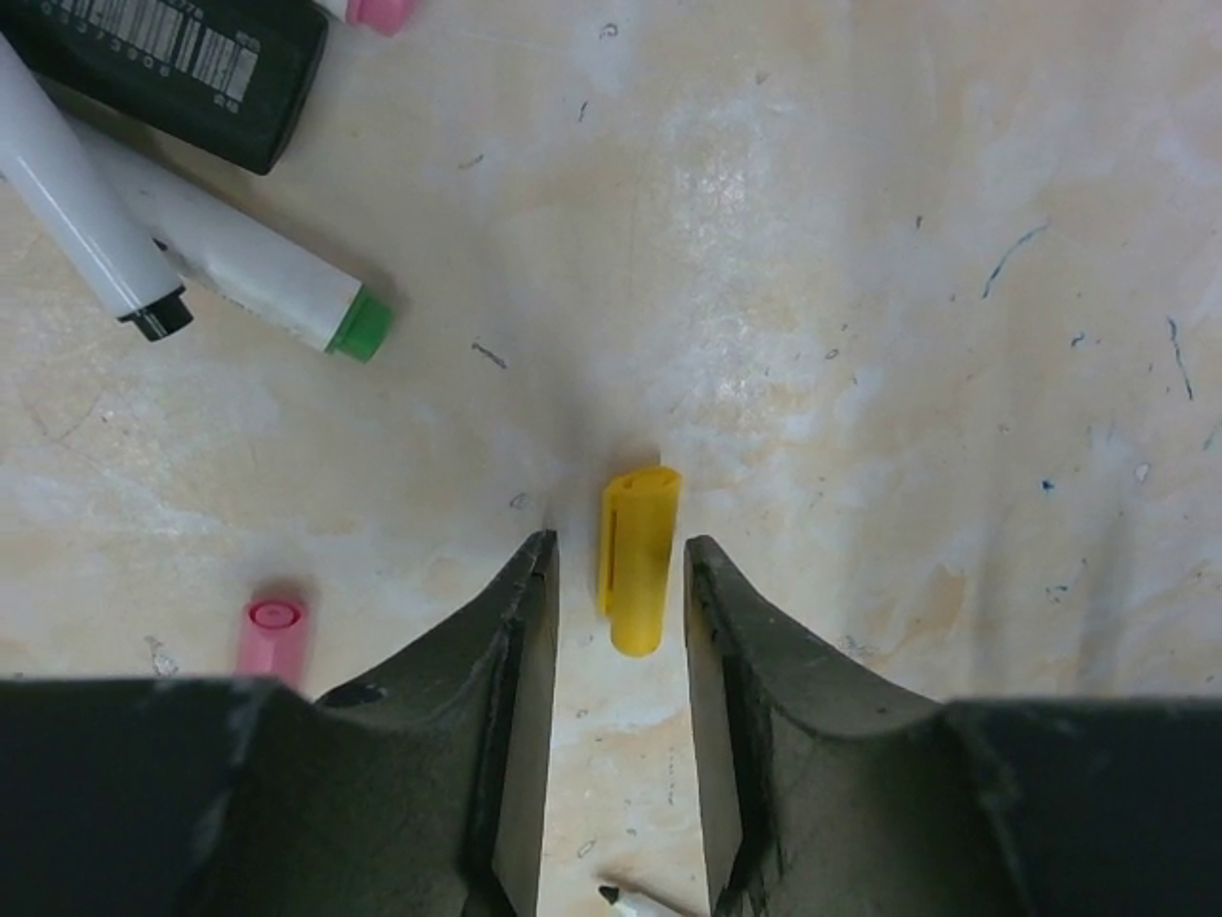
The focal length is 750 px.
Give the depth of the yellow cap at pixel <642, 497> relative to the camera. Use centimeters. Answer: 14.4 cm
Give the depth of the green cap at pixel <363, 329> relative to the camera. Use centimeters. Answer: 12.0 cm
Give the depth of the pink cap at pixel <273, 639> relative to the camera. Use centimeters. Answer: 14.2 cm
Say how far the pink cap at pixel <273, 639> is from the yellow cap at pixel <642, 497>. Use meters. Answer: 0.076 m
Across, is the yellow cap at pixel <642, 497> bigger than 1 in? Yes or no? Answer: No
